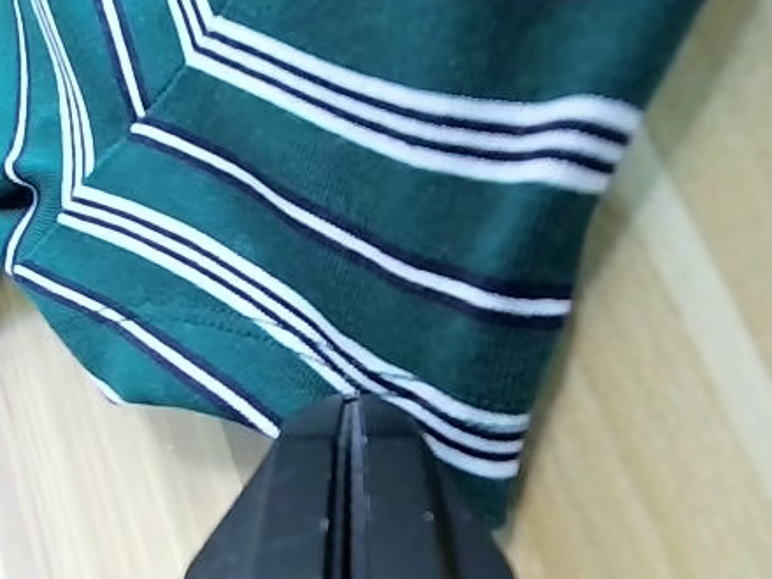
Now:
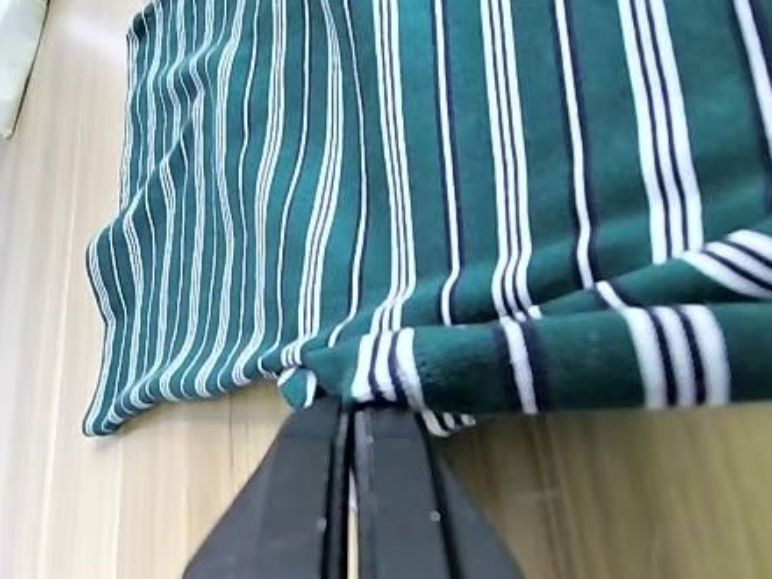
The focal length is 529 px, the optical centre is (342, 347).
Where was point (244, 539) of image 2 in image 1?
on the gripper
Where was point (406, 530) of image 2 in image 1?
on the gripper
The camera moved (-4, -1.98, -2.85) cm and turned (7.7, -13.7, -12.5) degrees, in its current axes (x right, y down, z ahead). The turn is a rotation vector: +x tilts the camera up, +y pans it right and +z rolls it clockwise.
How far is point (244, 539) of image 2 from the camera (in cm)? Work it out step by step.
Same point in image 1: it moves with the camera, so can't triangulate
Depth ≈ 6.3 cm
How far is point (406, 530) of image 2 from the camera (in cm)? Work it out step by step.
Same point in image 1: it moves with the camera, so can't triangulate
Depth ≈ 6.2 cm
